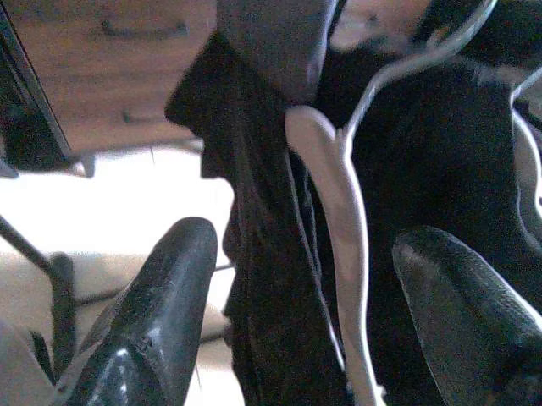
Q1. Depth to point (450,362), please.
A1. 7.4cm.

Q2. Let me know the depth of point (138,307).
A2. 6.2cm.

Q3. Please compute the straight-line distance between point (416,289) and point (99,188).
A3. 106.7cm.

Q4. Give me the depth of point (59,112).
A4. 73.0cm.

